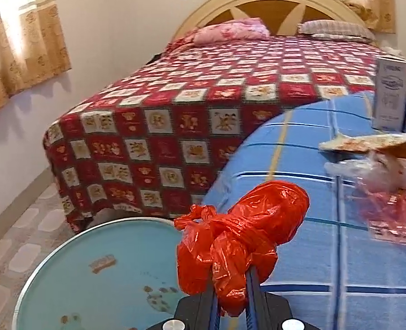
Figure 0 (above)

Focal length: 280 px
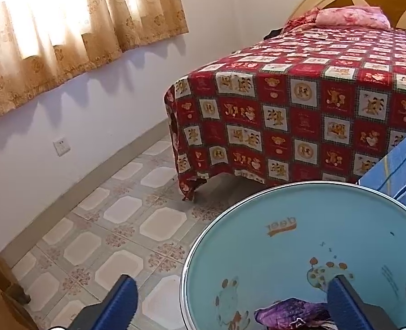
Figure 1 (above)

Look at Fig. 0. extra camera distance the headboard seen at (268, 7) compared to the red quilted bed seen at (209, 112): 1.4 m.
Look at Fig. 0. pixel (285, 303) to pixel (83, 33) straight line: 2.6 m.
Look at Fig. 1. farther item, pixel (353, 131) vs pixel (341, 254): Pixel (353, 131).
